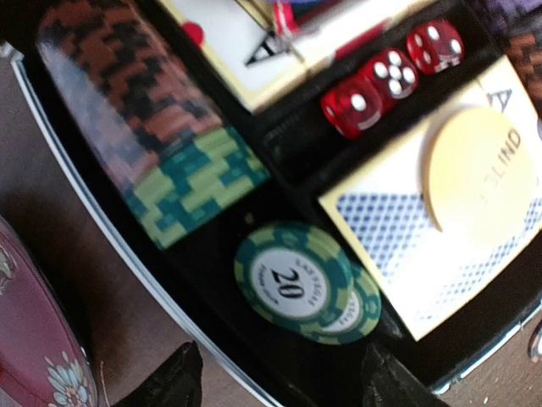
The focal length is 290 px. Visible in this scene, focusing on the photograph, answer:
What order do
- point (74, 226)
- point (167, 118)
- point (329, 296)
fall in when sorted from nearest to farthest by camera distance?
1. point (167, 118)
2. point (329, 296)
3. point (74, 226)

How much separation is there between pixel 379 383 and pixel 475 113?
89 millimetres

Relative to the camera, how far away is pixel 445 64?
0.261 ft

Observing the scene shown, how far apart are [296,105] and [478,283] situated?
3.52 inches

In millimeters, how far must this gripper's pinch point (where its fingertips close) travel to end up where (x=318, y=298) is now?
30

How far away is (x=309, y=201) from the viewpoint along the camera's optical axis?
0.086m

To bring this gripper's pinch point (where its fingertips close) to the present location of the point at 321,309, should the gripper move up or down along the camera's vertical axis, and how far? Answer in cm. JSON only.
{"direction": "up", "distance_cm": 2.2}

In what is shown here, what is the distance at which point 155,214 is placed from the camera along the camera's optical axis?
0.214ft

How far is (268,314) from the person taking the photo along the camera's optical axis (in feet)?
0.308

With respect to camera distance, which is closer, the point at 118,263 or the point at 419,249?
the point at 419,249

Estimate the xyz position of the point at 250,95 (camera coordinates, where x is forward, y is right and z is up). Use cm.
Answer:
(7.7, -0.8, 3.3)

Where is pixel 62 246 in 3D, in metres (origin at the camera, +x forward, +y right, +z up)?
(0.114, -0.108, -0.017)

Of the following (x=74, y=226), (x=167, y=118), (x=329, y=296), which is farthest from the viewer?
(x=74, y=226)

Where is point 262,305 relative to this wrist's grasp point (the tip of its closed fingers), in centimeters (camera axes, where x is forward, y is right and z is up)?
(0.0, -0.7, 2.1)

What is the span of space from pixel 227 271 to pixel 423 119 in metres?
0.082

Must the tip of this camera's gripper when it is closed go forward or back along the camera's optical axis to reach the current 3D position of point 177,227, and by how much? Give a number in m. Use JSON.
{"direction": "back", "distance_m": 0.028}

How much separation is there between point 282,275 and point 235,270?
0.017m

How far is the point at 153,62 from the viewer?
6.3 cm

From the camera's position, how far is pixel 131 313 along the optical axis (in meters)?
0.118

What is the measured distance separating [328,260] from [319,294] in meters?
0.013

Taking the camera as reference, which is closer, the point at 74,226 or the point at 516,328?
the point at 516,328

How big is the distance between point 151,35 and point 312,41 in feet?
0.156

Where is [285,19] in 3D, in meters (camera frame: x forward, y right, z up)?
(0.068, 0.002, 0.054)

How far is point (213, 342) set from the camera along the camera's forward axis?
3.26 inches

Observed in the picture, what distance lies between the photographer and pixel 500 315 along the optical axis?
0.078 m

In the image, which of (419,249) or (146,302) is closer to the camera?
(419,249)

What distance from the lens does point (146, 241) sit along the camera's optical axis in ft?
0.271
